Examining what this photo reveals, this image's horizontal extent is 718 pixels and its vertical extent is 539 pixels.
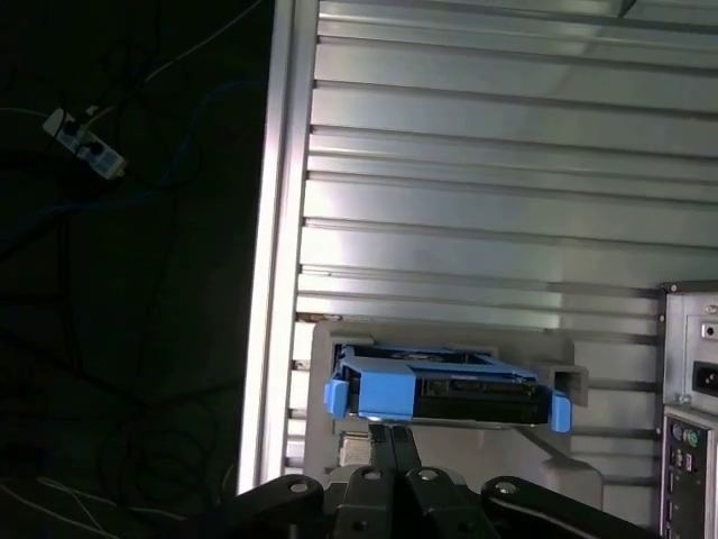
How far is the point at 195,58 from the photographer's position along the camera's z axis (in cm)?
120.1

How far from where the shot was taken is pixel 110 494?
1.16 metres

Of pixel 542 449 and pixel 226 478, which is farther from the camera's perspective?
pixel 226 478

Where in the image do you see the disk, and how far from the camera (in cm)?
(443, 392), 21.5 cm

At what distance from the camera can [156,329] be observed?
1.17 meters

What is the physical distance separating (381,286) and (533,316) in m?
0.13

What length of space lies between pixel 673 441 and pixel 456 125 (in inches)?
12.25

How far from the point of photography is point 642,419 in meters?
0.37

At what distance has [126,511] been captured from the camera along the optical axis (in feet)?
3.81

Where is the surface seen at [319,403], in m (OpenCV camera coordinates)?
(-0.032, 0.103, 0.357)

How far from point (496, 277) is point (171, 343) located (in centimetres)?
102.0

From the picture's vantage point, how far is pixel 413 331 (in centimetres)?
36.6

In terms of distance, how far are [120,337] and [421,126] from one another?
1080mm

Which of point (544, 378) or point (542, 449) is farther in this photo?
point (544, 378)

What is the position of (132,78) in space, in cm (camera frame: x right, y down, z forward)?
(-61.2, -53.4, 118.9)

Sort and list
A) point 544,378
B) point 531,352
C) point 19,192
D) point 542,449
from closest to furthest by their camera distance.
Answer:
1. point 542,449
2. point 544,378
3. point 531,352
4. point 19,192

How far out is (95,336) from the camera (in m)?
1.16

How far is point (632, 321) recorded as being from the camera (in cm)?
37.6
